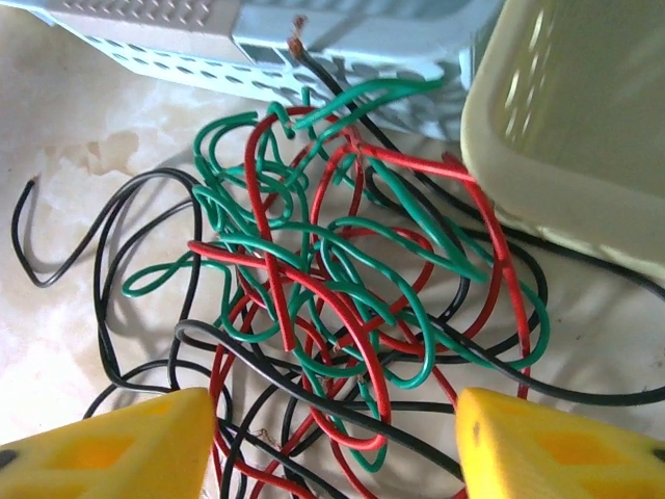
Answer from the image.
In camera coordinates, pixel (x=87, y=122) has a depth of 24 cm.
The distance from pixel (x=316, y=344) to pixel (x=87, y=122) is 20 cm.
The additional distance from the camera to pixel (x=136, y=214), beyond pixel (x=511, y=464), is 15 cm.
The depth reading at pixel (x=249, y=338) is 17 cm.
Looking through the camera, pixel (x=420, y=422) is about 15 cm away.
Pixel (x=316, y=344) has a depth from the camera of 17 cm.
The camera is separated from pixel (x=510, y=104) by 10 cm.
